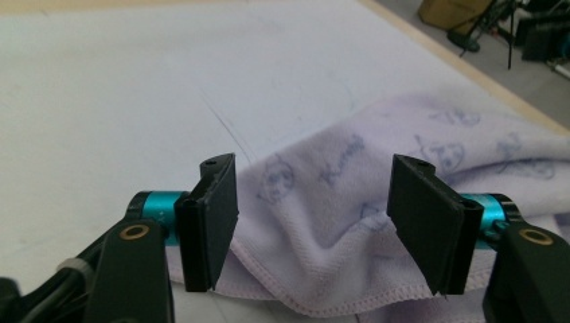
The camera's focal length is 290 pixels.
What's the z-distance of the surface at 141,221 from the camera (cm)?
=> 6.9 cm.
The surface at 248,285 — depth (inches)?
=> Estimated at 5.2 in.
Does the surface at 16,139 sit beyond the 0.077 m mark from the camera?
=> Yes
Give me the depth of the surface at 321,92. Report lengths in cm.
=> I'd estimate 26.9 cm.
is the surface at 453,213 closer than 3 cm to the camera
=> No
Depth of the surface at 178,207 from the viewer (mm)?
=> I'd estimate 70 mm.
